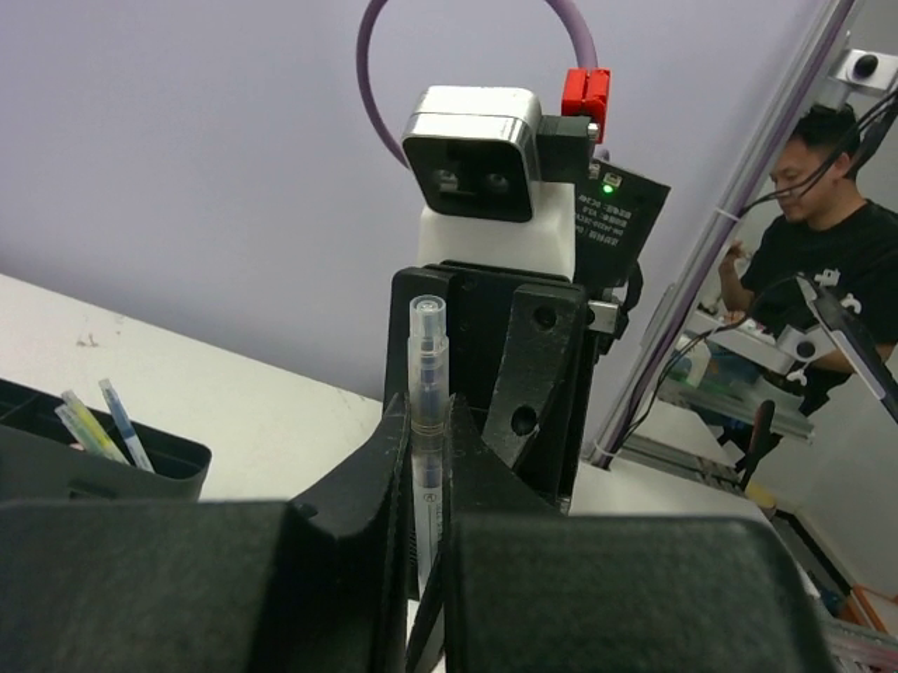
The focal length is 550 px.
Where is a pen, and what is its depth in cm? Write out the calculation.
Location: (70, 398)
Endpoints: (66, 392), (119, 462)
Size in pixels = sqrt((119 - 66)^2 + (462 - 392)^2) = 88 px
Actual size: about 7.0 cm
Distance from the camera = focal length * actual size / size in pixels = 550 * 7.0 / 88 = 43.8 cm
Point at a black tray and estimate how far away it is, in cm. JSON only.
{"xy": [42, 468], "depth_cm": 41.8}
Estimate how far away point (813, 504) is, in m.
2.561
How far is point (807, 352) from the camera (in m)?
0.740
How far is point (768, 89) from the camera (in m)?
0.685
